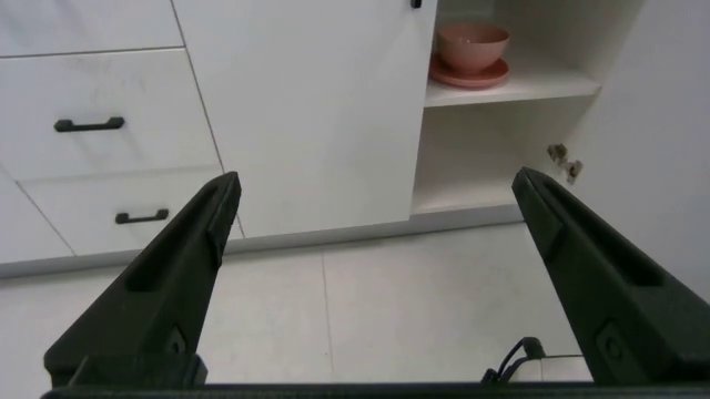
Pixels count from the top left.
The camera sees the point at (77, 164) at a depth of 66.3 cm.
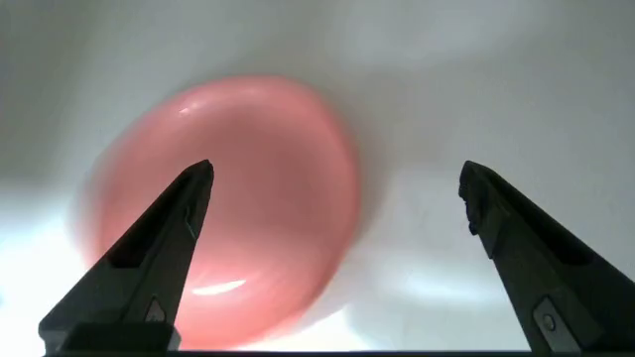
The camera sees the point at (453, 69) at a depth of 18.7 cm.
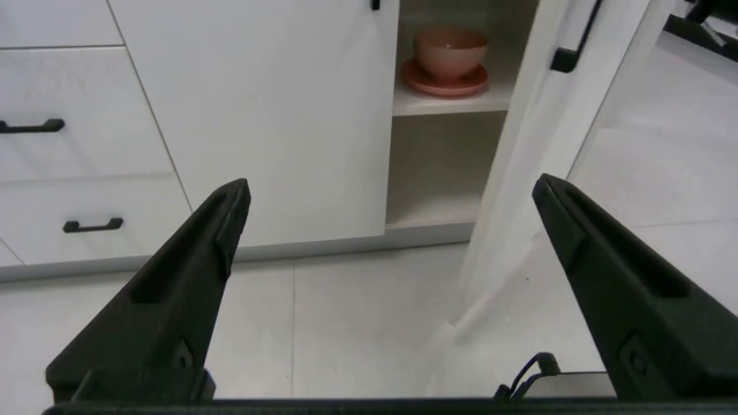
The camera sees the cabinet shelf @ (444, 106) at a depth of 67.7 cm.
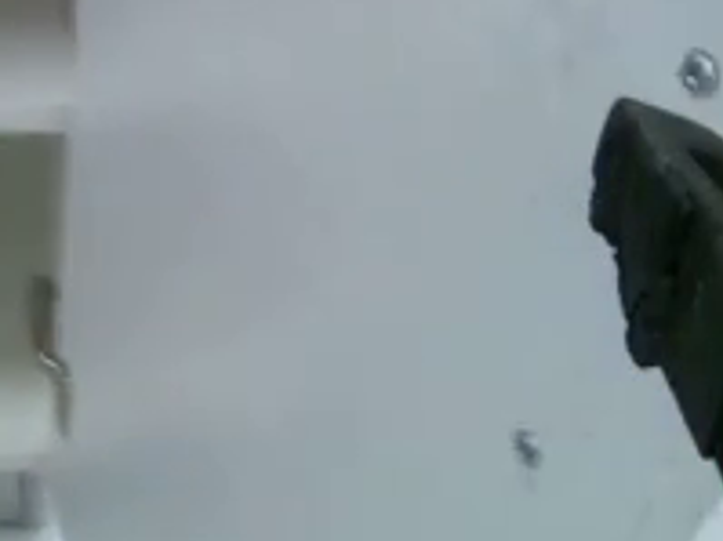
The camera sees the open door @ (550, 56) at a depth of 25.2 cm.
